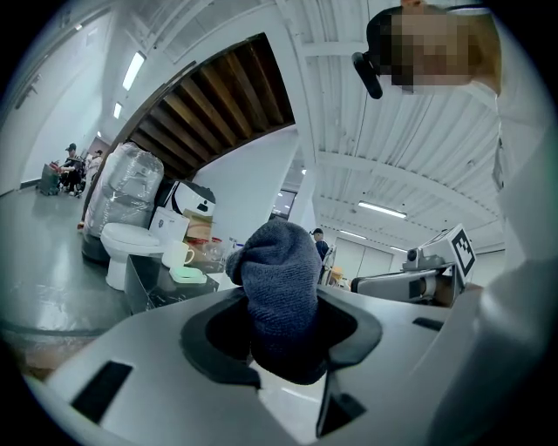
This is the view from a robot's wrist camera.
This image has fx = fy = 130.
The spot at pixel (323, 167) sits 262.6 centimeters from the camera.
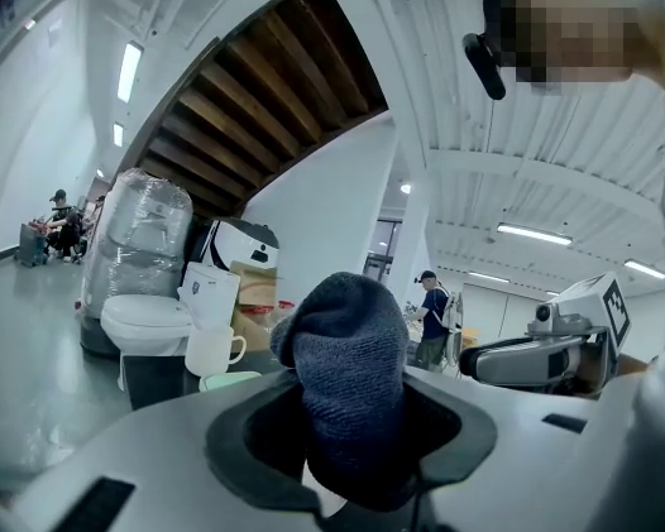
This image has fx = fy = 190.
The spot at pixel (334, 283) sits 10.6 centimeters from the camera.
